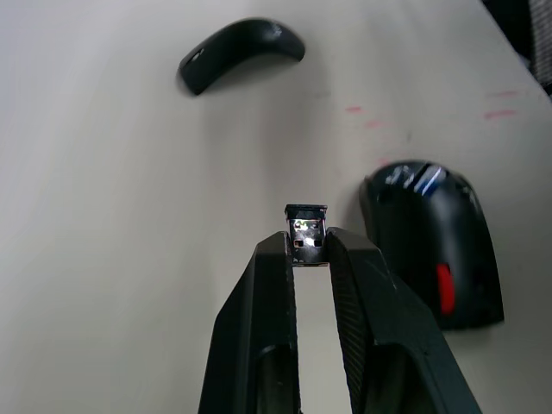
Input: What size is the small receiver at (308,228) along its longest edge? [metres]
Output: around 0.018 metres
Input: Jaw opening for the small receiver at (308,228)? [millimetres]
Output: Maybe 11 millimetres.
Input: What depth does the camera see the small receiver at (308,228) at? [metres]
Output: Somewhere near 0.102 metres.
